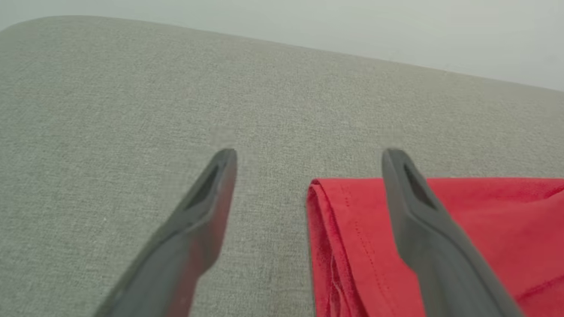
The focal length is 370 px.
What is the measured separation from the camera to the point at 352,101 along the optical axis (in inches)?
13.31

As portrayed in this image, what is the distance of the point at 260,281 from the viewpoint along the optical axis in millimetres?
202

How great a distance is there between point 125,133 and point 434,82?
0.329 meters

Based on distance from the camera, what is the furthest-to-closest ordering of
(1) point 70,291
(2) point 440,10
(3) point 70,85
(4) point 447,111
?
(2) point 440,10
(4) point 447,111
(3) point 70,85
(1) point 70,291

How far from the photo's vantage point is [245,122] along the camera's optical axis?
292 mm

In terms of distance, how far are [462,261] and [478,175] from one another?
24.4cm

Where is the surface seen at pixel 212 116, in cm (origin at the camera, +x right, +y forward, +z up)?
(-5.5, 29.2, 3.3)

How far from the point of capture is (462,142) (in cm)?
31.2

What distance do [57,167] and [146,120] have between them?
0.067 meters

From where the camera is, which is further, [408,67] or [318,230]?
[408,67]

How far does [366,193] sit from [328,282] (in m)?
0.057

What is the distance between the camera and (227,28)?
0.603m

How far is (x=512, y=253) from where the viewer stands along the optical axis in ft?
0.723

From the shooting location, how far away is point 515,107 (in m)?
0.389

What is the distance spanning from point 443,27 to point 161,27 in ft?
1.500

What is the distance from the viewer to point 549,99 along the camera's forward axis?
0.431 m

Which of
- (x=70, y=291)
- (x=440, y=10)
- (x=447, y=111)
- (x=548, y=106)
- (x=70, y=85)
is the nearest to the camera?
(x=70, y=291)

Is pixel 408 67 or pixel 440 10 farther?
pixel 440 10

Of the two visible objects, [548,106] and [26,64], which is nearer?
[26,64]

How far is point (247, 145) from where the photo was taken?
272 mm

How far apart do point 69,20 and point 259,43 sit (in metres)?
0.228

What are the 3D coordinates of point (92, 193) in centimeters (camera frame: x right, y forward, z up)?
(-11.4, 22.7, -2.0)

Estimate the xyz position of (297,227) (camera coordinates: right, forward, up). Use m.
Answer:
(0.009, 0.226, -0.041)
